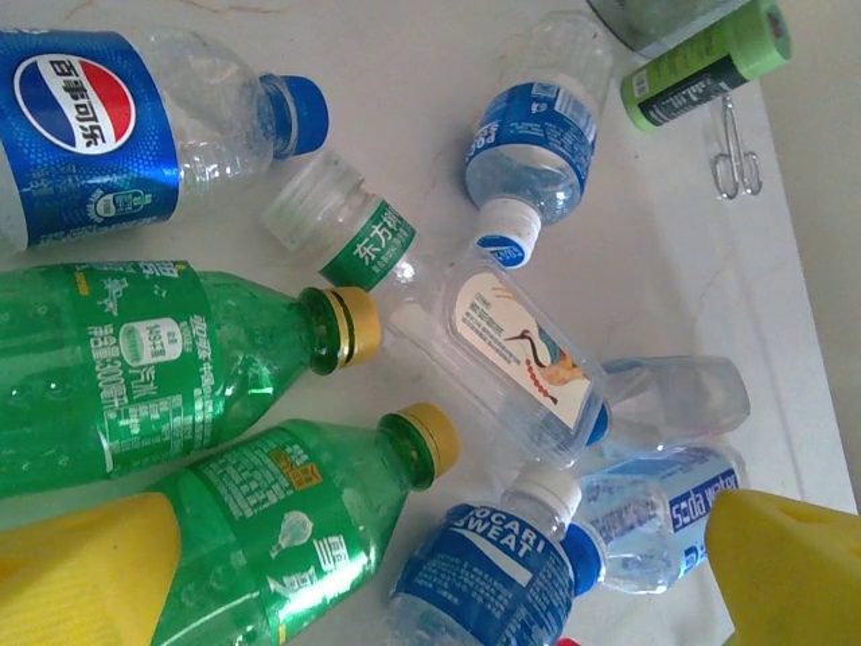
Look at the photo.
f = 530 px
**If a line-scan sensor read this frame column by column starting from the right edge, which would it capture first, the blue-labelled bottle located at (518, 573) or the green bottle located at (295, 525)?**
the blue-labelled bottle

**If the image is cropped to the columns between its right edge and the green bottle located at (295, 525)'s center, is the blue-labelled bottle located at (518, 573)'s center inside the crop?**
yes

